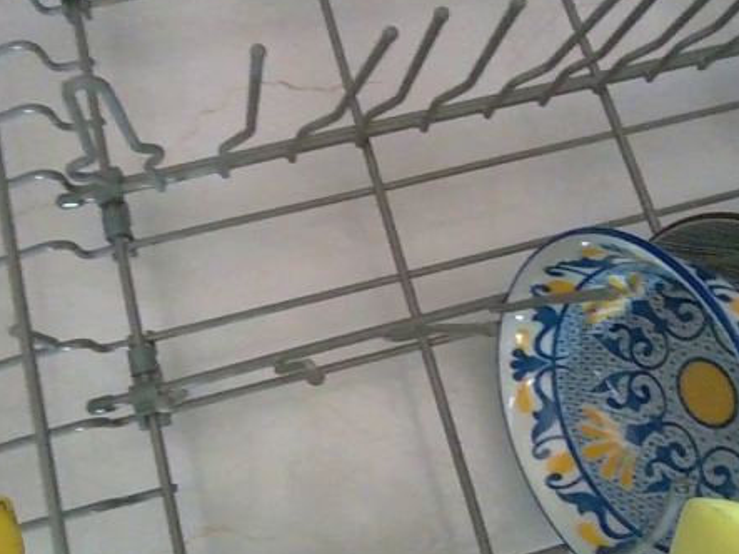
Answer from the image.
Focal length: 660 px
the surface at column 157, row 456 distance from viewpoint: 9.3in
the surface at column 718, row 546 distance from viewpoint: 3.4in
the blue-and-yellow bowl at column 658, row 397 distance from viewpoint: 9.8in
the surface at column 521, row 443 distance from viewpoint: 10.2in
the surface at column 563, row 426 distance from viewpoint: 10.3in
